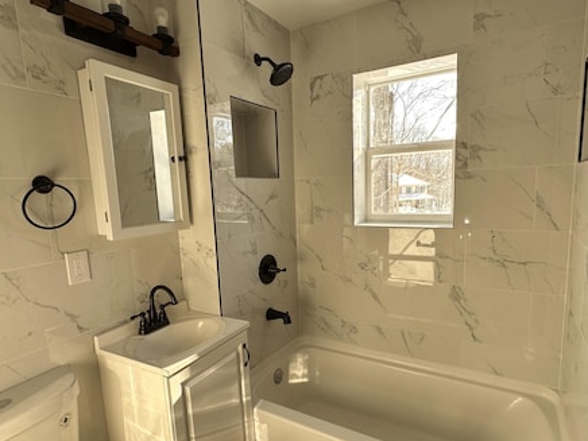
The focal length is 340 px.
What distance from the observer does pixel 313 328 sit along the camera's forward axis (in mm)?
2396

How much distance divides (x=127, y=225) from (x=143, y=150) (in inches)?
14.6

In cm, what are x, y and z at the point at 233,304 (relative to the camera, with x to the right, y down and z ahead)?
(-32, 46, 188)

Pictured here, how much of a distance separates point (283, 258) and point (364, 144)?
2.96 feet

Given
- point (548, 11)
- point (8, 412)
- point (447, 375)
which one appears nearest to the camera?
point (8, 412)

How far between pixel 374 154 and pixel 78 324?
180cm

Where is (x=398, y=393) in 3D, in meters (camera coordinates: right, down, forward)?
(0.63, 1.03, 1.96)

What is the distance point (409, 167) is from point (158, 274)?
155 cm

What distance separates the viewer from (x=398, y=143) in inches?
83.9

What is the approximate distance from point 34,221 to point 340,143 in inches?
61.8

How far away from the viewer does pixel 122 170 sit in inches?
59.6

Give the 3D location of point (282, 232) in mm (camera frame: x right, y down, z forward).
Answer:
(-65, 86, 2249)

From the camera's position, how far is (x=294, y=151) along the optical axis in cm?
232

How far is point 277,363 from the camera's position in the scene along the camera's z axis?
213 centimetres

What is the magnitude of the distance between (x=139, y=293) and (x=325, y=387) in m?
1.31

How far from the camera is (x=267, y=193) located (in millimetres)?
2117

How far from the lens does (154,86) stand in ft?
5.31

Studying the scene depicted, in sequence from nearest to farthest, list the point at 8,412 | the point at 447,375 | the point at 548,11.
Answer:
1. the point at 8,412
2. the point at 548,11
3. the point at 447,375

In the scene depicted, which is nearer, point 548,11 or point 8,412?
point 8,412

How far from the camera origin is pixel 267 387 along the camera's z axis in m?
1.99

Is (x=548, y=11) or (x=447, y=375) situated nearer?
(x=548, y=11)

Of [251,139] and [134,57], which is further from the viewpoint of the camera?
[251,139]

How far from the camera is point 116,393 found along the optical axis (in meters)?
1.44
